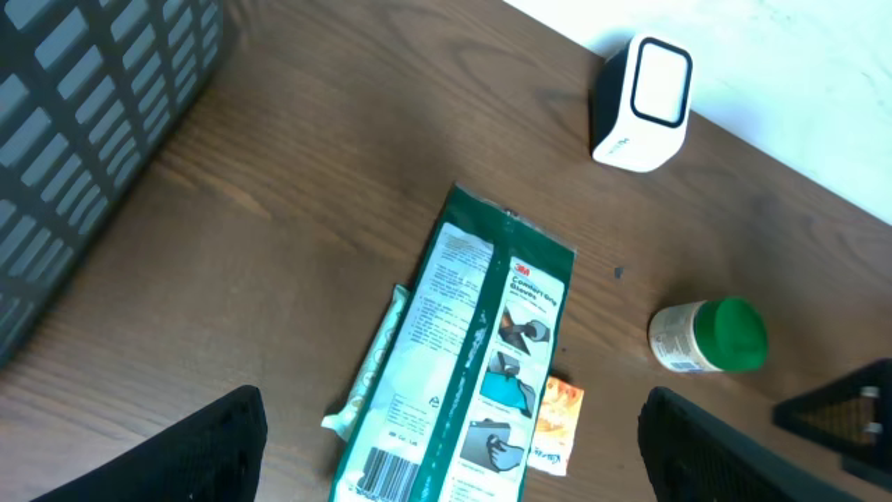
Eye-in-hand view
If a bug swapped left and right in a detector, which object would it wrongly call the left one, the package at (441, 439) or the green lid?
Answer: the green lid
If this photo were mirrored by mistake, on which side of the green lid would the package appear, right or left?
Answer: right
